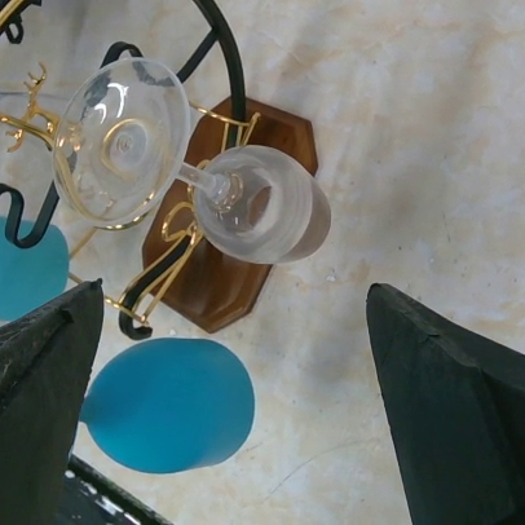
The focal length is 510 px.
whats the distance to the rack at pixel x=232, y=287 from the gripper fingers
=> 31.3 centimeters
